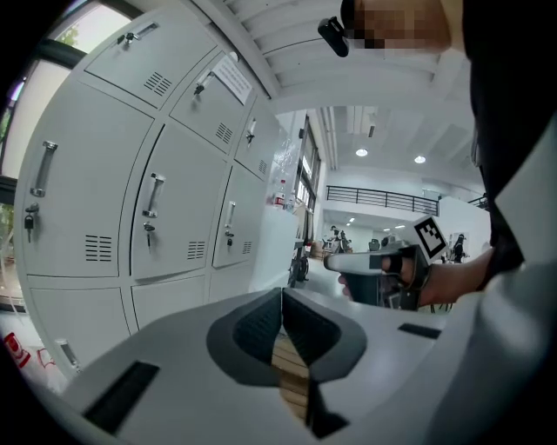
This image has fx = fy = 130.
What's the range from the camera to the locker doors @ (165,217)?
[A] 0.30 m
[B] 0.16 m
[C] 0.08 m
A

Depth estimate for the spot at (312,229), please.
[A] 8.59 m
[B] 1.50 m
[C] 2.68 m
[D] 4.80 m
C

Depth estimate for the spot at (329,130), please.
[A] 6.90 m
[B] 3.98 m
B

